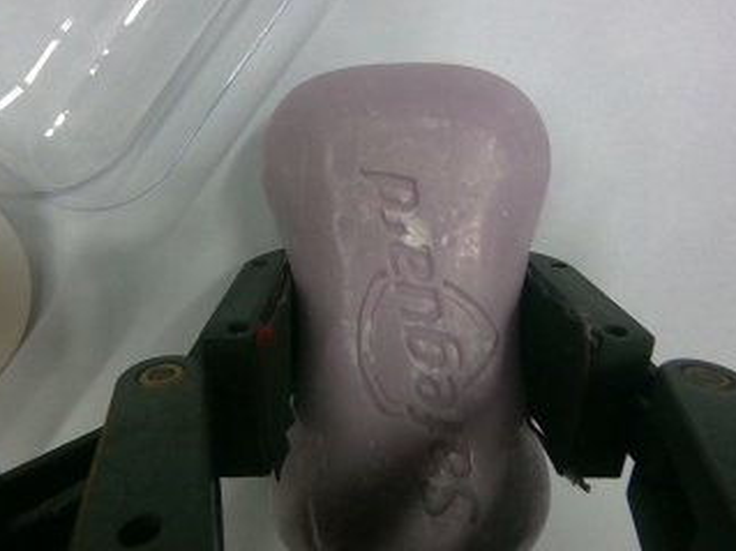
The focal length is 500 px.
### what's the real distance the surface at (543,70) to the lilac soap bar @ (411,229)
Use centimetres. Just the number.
6.1

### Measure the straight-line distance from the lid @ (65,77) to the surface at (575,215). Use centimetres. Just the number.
11.6

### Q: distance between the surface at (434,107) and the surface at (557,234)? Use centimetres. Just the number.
5.2

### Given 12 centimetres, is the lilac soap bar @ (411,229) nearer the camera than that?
yes

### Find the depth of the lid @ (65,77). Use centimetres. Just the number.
10.6

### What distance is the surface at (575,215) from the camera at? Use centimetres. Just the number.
11.3

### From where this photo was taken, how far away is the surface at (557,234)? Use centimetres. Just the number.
11.3

